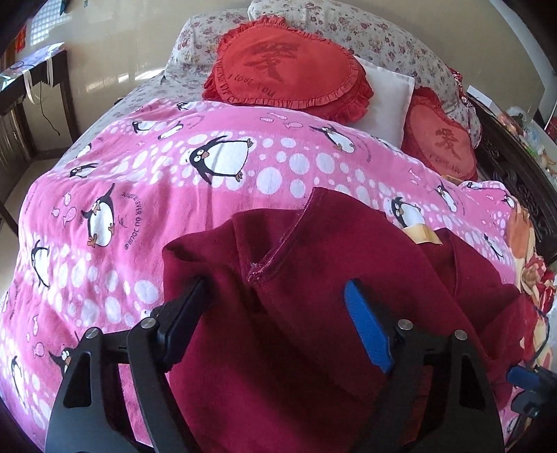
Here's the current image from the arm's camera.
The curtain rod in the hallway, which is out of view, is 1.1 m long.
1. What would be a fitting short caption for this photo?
Gripper over rumpled clothing on a bed
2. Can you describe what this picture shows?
Black gripper fingers reach toward a rumpled dark red piece of fabric lying on a pink cover printed with penguins and white dots, with red and white cushions behind it.
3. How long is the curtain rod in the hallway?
The curtain rod in the hallway is 1.1 m long.
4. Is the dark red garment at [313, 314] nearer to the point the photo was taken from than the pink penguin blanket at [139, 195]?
yes
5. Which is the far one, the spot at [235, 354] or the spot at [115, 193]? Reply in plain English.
Out of the spot at [235, 354] and the spot at [115, 193], the one further from the camera is the spot at [115, 193].
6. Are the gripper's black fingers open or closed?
Open, spread apart
